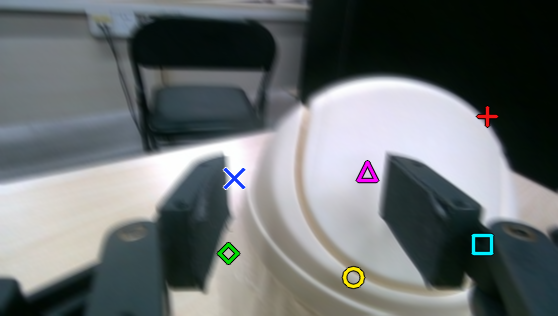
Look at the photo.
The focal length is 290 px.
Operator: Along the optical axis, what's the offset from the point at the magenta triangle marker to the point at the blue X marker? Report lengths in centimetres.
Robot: 26.1
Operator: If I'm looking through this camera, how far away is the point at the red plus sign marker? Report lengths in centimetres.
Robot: 115.1
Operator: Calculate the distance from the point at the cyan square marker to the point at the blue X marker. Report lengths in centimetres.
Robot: 33.1
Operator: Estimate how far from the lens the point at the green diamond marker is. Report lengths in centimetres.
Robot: 27.7
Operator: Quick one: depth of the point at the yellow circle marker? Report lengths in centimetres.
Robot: 10.8
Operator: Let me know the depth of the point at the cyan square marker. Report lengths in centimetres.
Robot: 6.7
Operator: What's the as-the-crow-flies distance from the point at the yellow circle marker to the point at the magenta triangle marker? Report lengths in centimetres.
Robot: 4.2
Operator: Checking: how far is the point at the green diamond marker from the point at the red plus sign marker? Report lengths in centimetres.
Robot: 127.8
